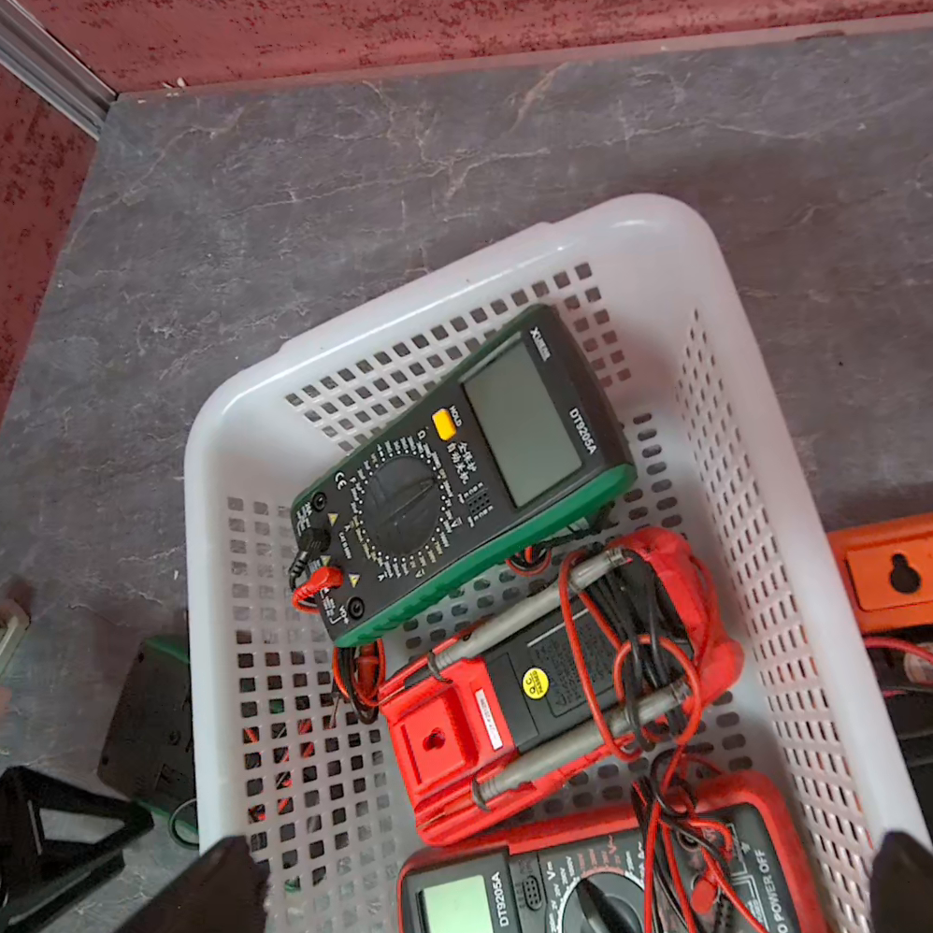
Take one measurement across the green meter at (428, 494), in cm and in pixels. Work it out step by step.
Real size ≈ 17.0 cm
Edges: (290, 573), (603, 395)
Size in the image = √((603 - 290)² + (573 - 395)²) = 360 px
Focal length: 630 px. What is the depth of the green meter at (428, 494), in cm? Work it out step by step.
Depth = focal length · real size / size in the image = 630 · 17.0 / 360 = 29.8 cm
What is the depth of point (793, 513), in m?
0.215
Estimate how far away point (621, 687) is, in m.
0.258
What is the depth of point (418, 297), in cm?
28.5
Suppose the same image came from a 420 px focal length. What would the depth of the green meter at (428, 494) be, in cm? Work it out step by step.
Depth = focal length · real size / size in the image = 420 · 17.0 / 360 = 19.8 cm
